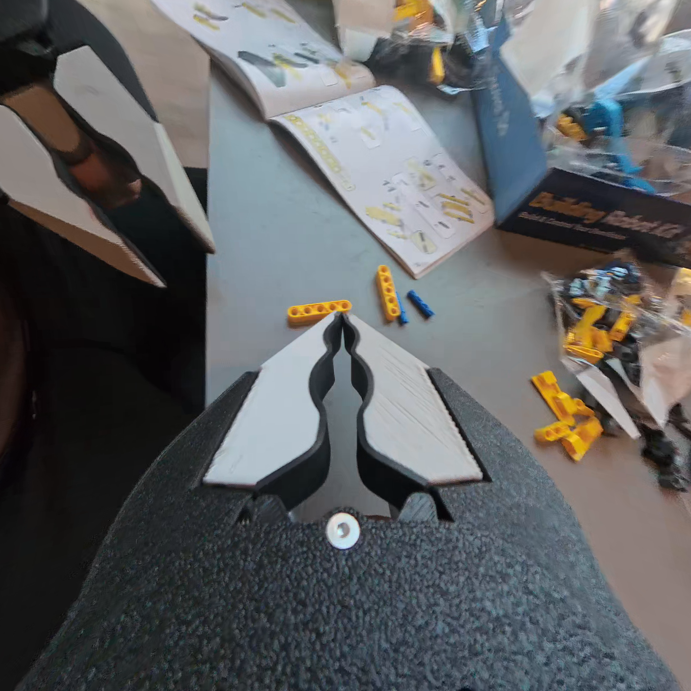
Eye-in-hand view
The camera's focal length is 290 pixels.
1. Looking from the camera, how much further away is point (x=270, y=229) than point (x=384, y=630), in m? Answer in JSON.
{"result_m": 0.161}
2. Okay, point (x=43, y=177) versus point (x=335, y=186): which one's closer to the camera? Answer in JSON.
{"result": "point (x=43, y=177)"}
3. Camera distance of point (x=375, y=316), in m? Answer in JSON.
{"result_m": 0.195}
